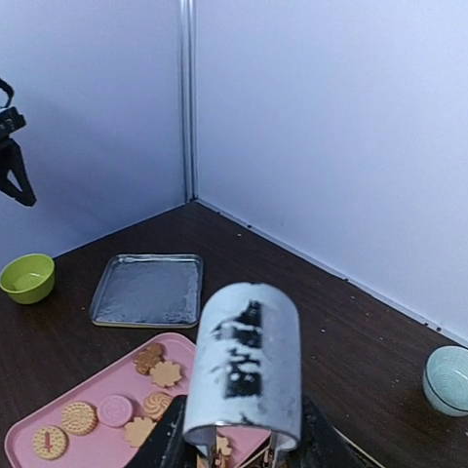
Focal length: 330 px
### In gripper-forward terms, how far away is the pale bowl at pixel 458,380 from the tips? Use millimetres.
190

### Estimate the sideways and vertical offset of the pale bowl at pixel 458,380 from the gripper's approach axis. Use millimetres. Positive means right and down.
314, 256

